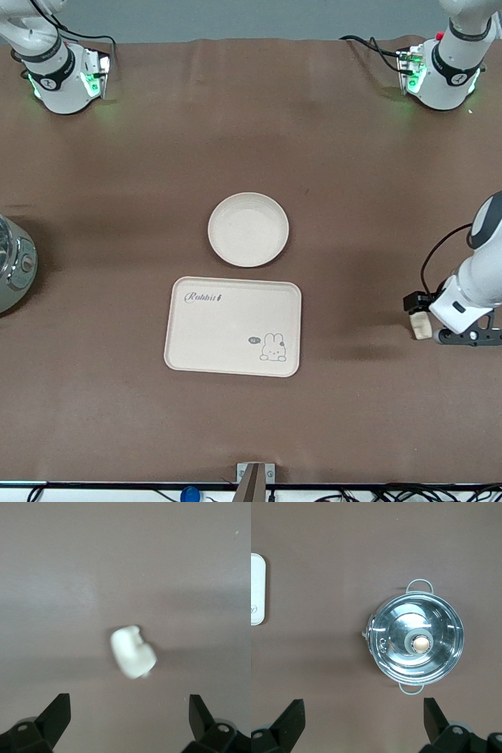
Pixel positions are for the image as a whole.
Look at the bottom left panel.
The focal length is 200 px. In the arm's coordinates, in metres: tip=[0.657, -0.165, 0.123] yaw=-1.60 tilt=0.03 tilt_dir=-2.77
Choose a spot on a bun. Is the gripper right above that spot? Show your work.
Bun: pixel (133, 651)
Where the gripper would land: (133, 664)
Offset right in the picture ≈ -0.001 m
Offset up in the picture ≈ 0.018 m
Picture right, in the arm's axes = (cos(yaw), sin(yaw)) = (cos(-1.60), sin(-1.60)) = (-0.029, -1.000)
Picture up, in the arm's axes = (-sin(yaw), cos(yaw)) = (1.000, -0.029)
Move = offset right × picture right + offset up × picture up = -0.001 × (-0.029, -1.000) + 0.018 × (1.000, -0.029) = (0.018, 0.000) m
Target = tip + move = (0.657, -0.165) + (0.018, 0.000) = (0.675, -0.165) m
Length of the move = √(0.018² + 0.000²) = 0.018 m
Lined up (within 0.02 m)? 0.018 < 0.02, so yes
